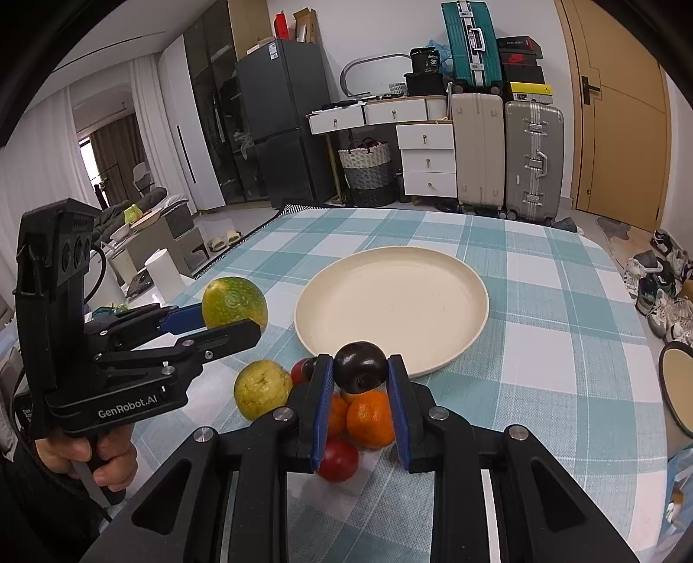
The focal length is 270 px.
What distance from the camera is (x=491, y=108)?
42.90 inches

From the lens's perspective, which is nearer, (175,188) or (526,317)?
(526,317)

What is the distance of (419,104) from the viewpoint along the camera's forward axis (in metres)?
1.286

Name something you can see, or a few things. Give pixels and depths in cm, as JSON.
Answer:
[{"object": "dark plum", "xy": [361, 367], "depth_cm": 11.5}, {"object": "white cup", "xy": [165, 275], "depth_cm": 56.8}, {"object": "yellow-green fruit", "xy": [262, 389], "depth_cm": 19.0}, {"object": "red fruit", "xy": [340, 460], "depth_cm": 15.5}]

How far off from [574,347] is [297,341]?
30.3cm

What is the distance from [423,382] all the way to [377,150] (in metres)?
1.856

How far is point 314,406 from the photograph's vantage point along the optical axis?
80mm

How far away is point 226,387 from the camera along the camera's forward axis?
247 millimetres

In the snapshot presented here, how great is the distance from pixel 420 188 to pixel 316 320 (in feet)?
5.498

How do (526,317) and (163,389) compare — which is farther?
(526,317)

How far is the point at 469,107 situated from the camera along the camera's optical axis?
3.763 feet

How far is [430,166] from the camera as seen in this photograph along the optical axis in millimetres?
1551

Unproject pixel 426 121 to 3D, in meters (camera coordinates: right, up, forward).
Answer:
(0.424, 1.124, 1.361)

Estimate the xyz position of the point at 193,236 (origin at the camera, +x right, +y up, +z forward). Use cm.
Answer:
(-117.4, 44.7, 157.6)

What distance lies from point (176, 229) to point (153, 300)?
1.128 meters

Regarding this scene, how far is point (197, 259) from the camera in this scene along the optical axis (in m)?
1.654

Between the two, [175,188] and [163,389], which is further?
[175,188]

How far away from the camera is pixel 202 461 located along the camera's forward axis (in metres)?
0.050
